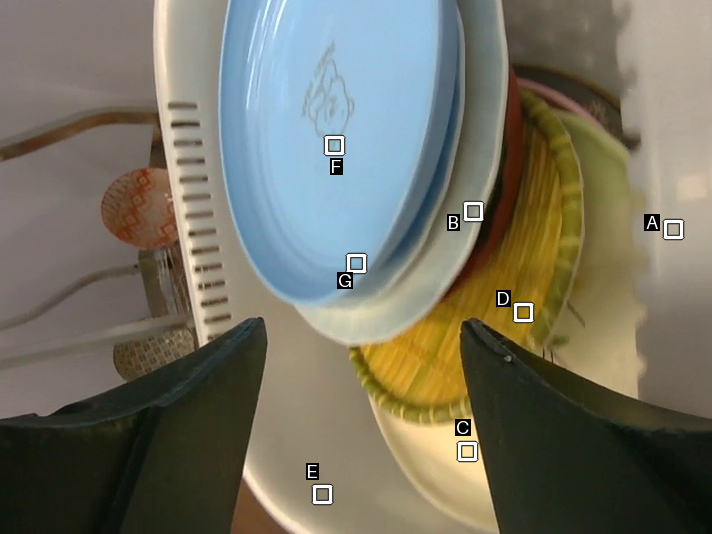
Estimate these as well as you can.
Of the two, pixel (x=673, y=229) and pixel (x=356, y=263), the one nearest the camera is pixel (x=673, y=229).
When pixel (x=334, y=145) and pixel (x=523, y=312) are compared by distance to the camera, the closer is pixel (x=523, y=312).
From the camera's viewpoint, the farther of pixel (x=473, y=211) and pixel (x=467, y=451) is pixel (x=467, y=451).
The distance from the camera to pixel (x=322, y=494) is 25.8 cm.
